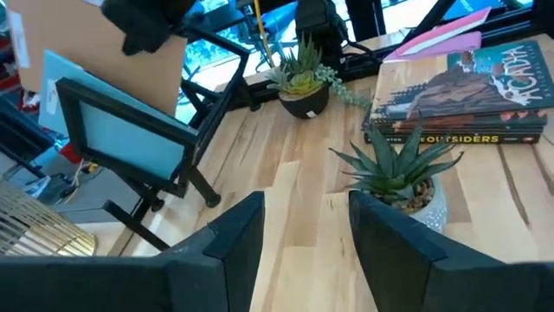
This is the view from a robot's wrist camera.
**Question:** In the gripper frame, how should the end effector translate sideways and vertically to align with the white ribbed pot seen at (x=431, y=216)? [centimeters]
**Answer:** Right by 14.6 cm, then down by 9.9 cm

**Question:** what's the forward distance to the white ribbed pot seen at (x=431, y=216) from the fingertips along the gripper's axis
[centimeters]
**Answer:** Around 15.5 cm

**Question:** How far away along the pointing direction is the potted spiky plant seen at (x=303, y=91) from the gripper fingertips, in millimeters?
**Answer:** Around 447 mm

